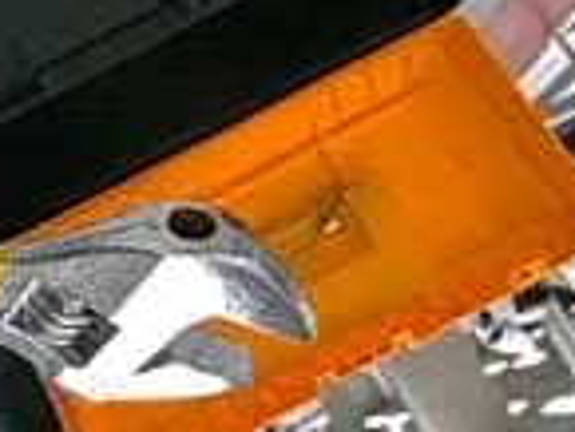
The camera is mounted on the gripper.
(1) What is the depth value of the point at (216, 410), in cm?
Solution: approx. 55.4 centimetres
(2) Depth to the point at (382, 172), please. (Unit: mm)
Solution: approx. 615 millimetres
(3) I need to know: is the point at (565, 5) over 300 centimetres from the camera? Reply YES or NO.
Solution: YES
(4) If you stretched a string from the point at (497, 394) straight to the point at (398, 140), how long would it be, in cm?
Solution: approx. 637.5 centimetres
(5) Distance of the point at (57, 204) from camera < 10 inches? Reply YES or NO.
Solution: NO
